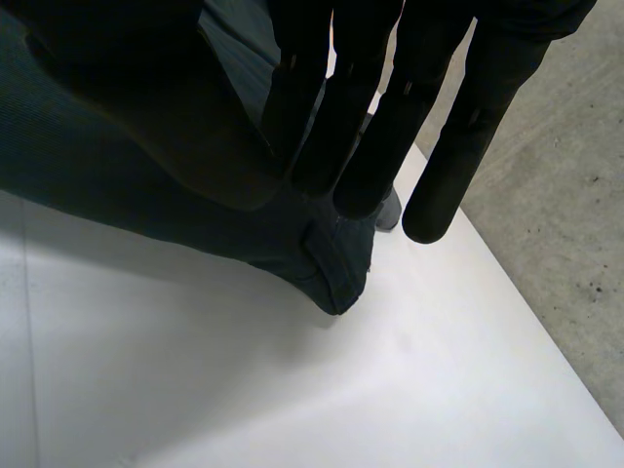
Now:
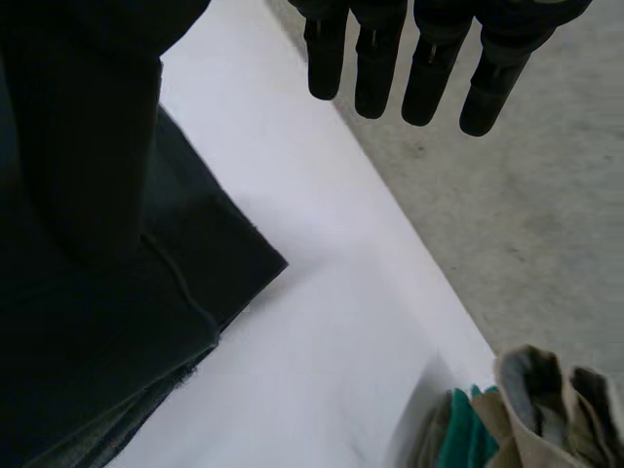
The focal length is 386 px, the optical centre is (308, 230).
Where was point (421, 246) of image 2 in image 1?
[609, 425]
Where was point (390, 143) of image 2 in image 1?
[552, 280]
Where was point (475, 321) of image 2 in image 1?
out of view
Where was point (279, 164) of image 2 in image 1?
[437, 297]
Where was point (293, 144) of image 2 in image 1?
[448, 273]
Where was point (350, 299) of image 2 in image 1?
out of view
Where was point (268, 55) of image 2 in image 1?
[411, 173]
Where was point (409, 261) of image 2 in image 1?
[604, 452]
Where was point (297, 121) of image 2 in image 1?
[447, 245]
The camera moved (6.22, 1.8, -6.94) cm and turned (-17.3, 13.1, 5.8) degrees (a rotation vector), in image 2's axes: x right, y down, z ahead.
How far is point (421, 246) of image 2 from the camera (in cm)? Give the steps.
Same point in image 1: (609, 425)
Lens distortion: small
Without the rotation = (609, 425) rotated by (17.3, -13.1, -5.8) degrees = (479, 259)
Parallax in x = 479 - 421 = 58 px
Pixels from centre = 479 - 308 = 171 px
Depth = (focal length * move right - pixels from centre * move ahead) / parallax = (386 * 6.22 - 171 * (-6.94)) / 58 = (2400.92 - (-1186.74)) / 58 = 3587.66 / 58 = 61.9 cm
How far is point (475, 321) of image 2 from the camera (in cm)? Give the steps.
Same point in image 1: out of view, so can't triangulate
Depth ≈ 60.7 cm
